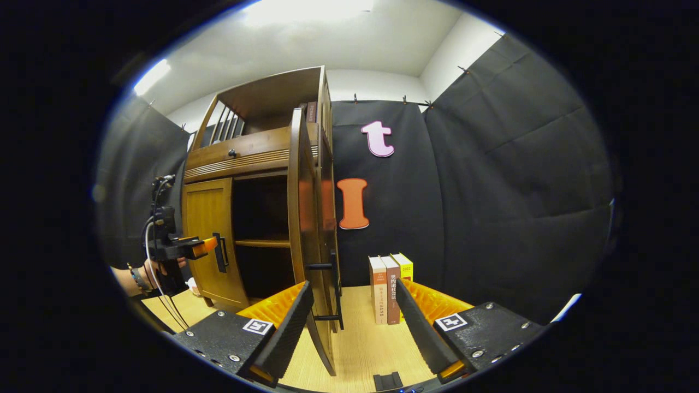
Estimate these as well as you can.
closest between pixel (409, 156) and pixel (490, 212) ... Pixel (490, 212)
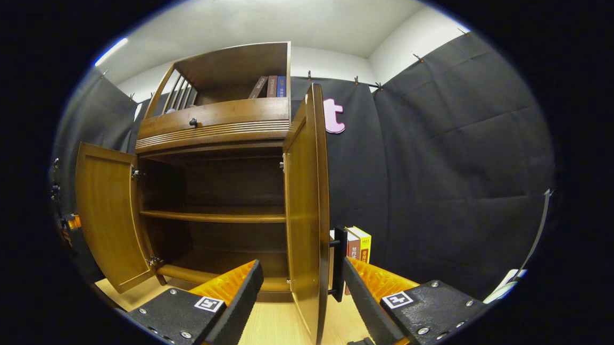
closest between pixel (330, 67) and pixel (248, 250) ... Pixel (248, 250)
